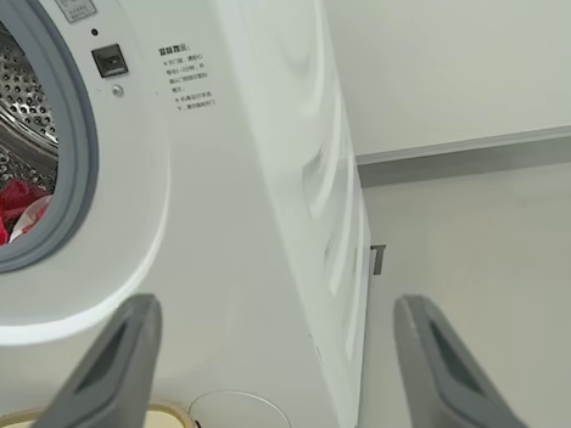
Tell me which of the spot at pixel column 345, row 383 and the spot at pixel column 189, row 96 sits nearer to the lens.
spot at pixel column 189, row 96
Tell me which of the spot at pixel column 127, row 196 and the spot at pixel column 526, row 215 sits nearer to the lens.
spot at pixel column 127, row 196
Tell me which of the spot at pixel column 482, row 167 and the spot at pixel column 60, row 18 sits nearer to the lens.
spot at pixel column 60, row 18
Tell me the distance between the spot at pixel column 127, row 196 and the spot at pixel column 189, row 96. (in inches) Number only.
4.4
